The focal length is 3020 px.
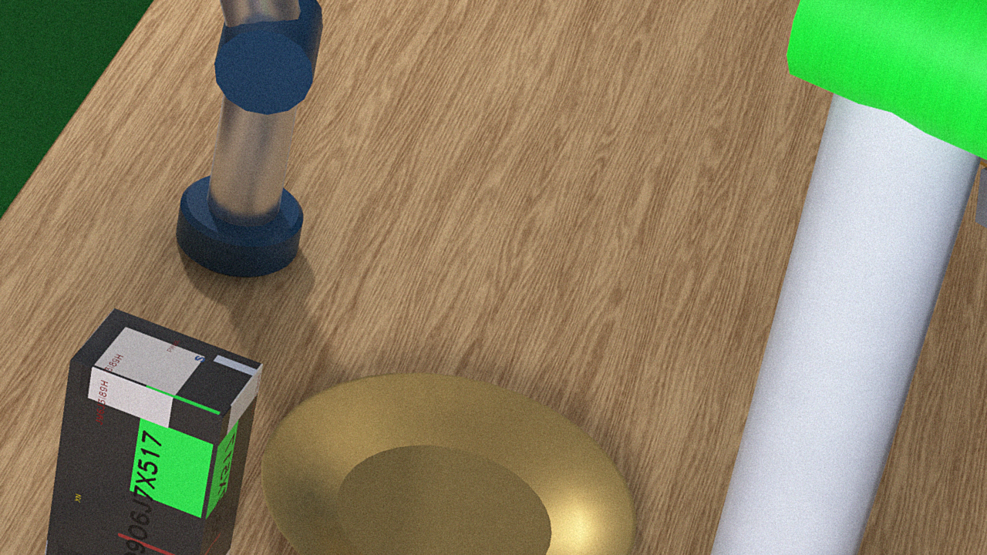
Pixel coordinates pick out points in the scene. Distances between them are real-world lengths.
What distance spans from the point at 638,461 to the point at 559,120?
0.42 metres

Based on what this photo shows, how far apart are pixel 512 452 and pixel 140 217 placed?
0.35m

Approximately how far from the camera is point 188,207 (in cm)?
219.6

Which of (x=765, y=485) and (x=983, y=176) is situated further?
(x=983, y=176)

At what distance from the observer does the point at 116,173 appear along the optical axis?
2.27m

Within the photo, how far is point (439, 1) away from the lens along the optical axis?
256.1cm

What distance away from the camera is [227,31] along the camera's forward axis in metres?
2.10

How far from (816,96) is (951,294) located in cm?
27.3

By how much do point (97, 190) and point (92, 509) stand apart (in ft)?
1.42

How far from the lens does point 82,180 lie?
225.9 cm

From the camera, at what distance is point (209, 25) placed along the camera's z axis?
2.46 meters

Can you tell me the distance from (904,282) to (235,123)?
766mm

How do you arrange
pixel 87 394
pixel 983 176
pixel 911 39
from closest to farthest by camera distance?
pixel 911 39, pixel 87 394, pixel 983 176

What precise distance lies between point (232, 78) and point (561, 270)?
1.054 feet

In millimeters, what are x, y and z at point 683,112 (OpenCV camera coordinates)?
(157, -136, 2491)

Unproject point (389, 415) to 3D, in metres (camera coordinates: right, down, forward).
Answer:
(-0.072, 0.095, 2.082)

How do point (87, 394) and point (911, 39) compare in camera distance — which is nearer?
point (911, 39)

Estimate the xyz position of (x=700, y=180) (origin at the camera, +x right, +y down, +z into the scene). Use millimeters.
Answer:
(165, -77, 2413)

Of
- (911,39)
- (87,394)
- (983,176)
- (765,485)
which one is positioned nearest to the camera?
(911,39)

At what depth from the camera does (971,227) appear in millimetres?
2431

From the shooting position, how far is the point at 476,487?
2051 millimetres

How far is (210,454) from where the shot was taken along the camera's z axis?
182.0 centimetres
